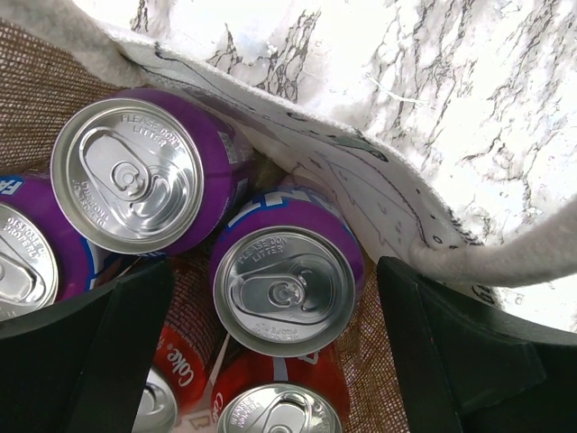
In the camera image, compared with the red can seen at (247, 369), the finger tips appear higher.
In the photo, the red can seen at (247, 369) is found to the left of the gripper.
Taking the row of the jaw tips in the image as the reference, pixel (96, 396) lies below it.
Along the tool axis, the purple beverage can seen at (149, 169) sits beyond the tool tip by 0.012m.
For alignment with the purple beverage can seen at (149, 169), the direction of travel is left.
